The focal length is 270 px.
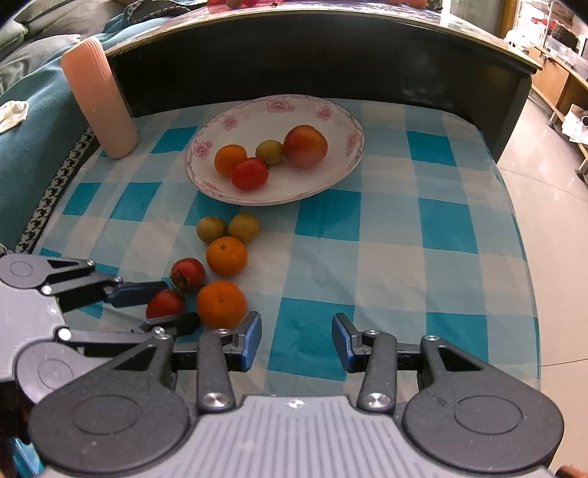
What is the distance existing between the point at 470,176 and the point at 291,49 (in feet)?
0.855

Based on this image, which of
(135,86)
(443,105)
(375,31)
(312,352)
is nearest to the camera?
(312,352)

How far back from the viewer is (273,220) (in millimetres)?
245

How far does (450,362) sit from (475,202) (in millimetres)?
227

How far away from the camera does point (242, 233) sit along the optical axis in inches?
8.71

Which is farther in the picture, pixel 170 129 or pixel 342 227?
pixel 170 129

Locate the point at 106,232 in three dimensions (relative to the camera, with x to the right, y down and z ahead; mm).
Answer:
(-213, -26, 257)

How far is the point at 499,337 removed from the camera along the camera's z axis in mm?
168

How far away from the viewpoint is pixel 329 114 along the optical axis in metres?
0.285

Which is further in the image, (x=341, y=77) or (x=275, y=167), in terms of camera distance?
(x=341, y=77)

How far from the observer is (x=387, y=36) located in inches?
9.01

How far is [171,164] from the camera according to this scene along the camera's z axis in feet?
0.992

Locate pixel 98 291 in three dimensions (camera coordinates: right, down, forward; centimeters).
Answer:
(-13.8, 2.5, 15.6)

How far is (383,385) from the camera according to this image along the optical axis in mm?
63

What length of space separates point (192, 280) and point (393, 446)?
0.617 feet

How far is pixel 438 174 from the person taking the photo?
25.7 centimetres

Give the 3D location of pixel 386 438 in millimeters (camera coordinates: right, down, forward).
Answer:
(18, 37, 44)

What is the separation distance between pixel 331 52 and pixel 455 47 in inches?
6.13

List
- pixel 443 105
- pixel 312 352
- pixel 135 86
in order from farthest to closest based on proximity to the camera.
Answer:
1. pixel 135 86
2. pixel 443 105
3. pixel 312 352

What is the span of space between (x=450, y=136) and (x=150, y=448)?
0.385 metres

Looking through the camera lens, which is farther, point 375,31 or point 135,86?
point 135,86

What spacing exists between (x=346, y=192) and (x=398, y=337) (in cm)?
14.3

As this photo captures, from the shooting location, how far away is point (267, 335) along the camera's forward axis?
194 millimetres
